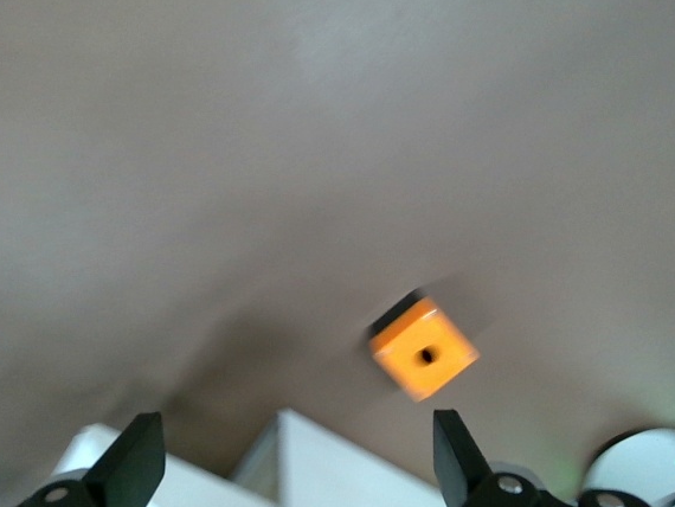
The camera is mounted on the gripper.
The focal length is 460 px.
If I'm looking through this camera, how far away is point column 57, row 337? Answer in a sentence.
The camera is separated from point column 57, row 337 by 489 mm.
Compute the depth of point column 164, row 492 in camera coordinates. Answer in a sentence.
From the look of it, point column 164, row 492 is 335 mm from the camera.
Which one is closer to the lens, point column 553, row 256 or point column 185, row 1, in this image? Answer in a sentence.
For point column 553, row 256 versus point column 185, row 1, closer to the camera is point column 185, row 1.
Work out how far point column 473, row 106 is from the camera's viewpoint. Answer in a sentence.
The distance from the camera to point column 473, row 106 is 470 mm.
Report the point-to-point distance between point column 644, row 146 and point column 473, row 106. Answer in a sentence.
Taking depth into account, point column 644, row 146 and point column 473, row 106 are 200 mm apart.
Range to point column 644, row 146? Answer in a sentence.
Looking through the camera, point column 644, row 146 is about 500 mm away.
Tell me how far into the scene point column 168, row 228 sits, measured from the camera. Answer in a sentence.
Point column 168, row 228 lies at roughly 472 mm from the camera.
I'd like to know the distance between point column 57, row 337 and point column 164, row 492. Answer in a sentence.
Point column 164, row 492 lies at a distance from point column 57, row 337 of about 250 mm.
